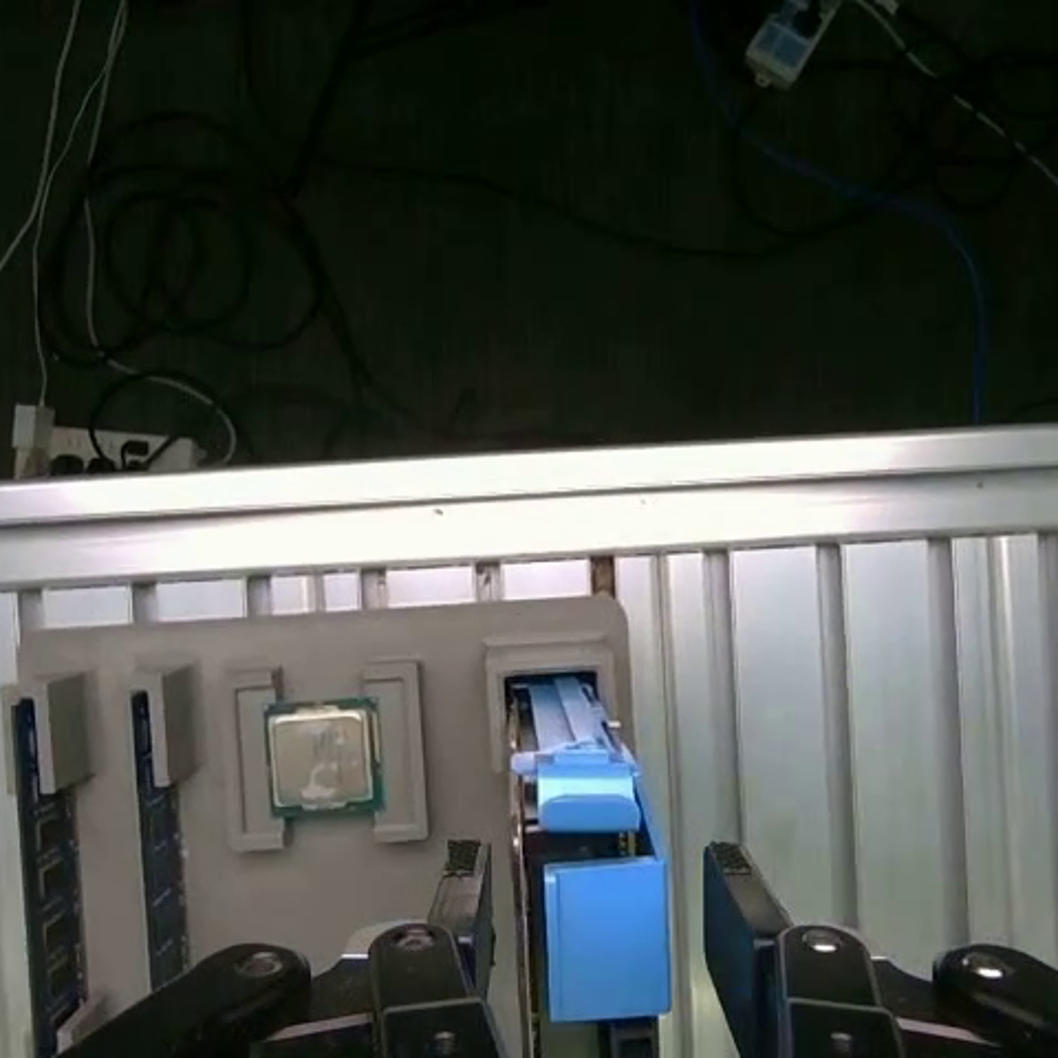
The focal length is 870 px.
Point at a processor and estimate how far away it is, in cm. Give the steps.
Pixel: (322, 761)
Endpoints: (267, 762), (377, 753)
Apparent size = √((377 − 267)² + (762 − 753)²) = 110 px
Physical size ≈ 3.6 cm
Distance from the camera = focal length × physical size ÷ apparent size = 870 × 3.6 ÷ 110 = 28.5 cm
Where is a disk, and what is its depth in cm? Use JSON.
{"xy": [594, 884], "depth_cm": 14.6}
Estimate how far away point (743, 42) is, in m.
1.143
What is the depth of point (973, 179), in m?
1.158
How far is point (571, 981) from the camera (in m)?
0.146
